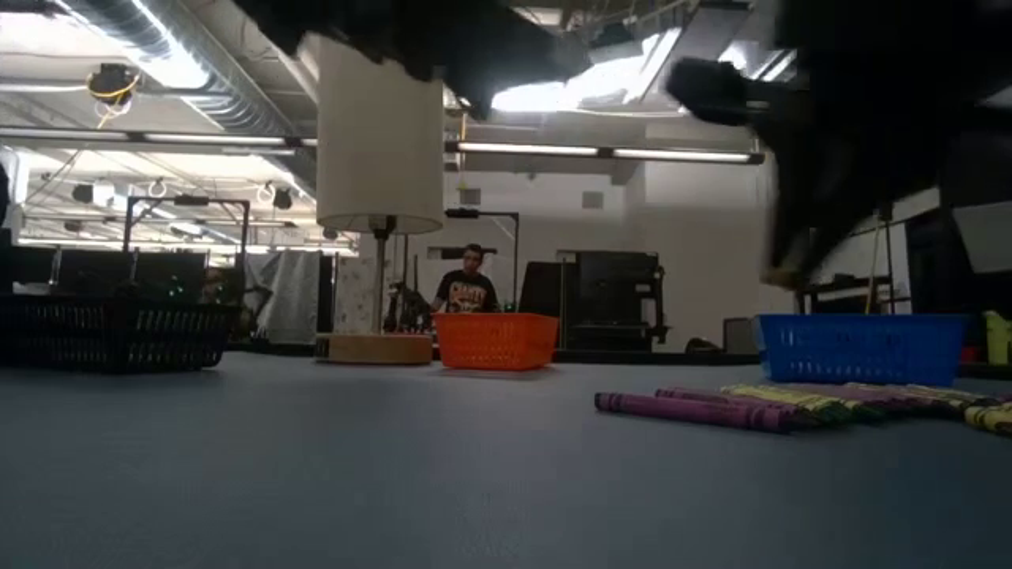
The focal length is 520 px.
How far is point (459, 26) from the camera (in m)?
0.292
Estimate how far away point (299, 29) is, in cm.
37.6
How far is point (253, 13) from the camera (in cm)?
38.9
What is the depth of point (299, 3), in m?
0.343
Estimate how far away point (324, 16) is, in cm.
33.8
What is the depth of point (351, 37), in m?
0.336
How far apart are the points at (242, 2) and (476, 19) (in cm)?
20.5
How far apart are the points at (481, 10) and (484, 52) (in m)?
0.023
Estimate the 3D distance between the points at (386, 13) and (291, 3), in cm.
8.5
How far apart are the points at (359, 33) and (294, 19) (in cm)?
6.4
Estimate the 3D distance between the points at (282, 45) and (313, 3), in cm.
5.0
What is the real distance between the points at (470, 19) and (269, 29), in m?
0.160
